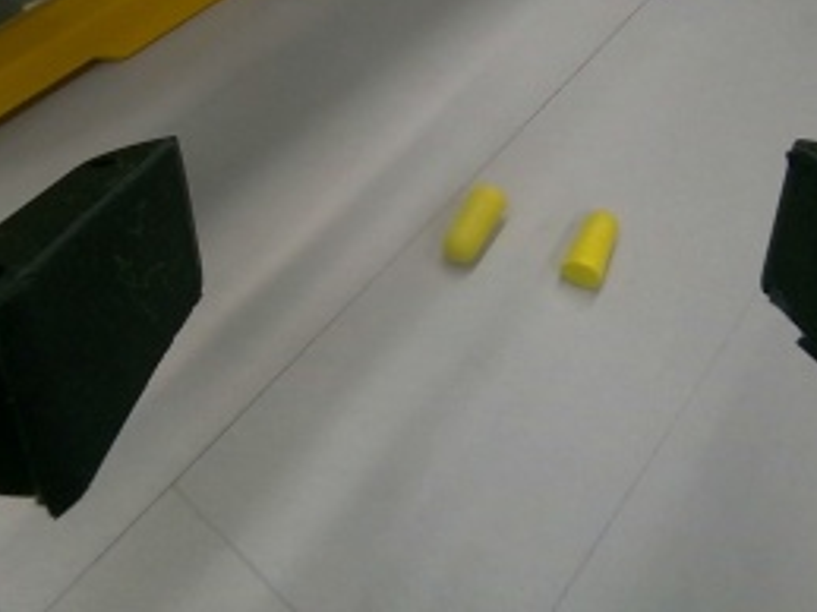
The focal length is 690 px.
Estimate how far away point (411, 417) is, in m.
0.19
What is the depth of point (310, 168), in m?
0.23
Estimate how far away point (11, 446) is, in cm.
6.7
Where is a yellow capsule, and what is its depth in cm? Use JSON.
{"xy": [474, 225], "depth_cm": 20.7}
